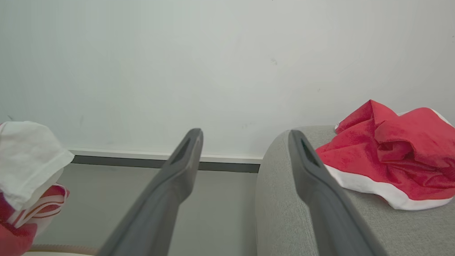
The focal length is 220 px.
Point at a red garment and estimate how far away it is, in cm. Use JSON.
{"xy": [400, 157], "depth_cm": 27.7}
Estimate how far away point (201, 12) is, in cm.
59.4
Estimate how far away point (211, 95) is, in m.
0.702
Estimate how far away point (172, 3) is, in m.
0.584
